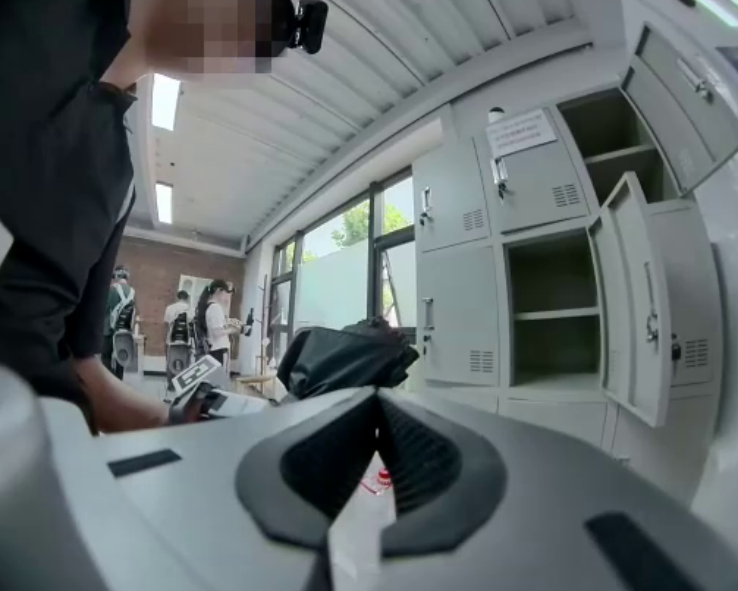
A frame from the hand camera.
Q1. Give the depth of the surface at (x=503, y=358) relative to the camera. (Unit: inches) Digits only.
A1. 22.0

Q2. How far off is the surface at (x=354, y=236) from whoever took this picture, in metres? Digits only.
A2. 2.472

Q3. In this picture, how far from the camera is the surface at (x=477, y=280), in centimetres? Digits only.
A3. 64.2

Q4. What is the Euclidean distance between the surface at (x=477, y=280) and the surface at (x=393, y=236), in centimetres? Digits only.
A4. 137.7

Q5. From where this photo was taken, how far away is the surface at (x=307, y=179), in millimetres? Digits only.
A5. 2563

